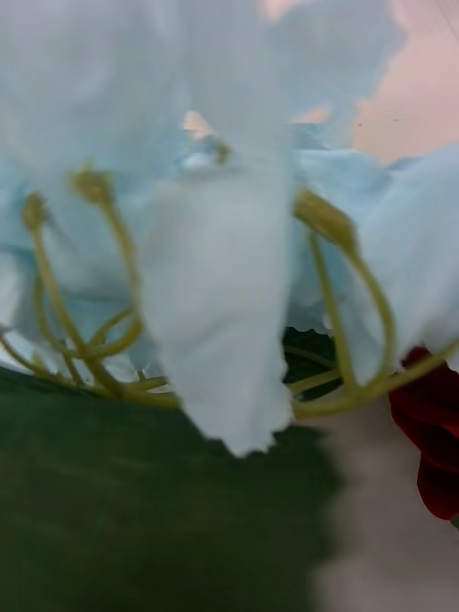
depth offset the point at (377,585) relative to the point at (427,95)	-3.9 cm
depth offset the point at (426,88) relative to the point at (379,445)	3.0 cm
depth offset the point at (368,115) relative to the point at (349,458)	3.1 cm
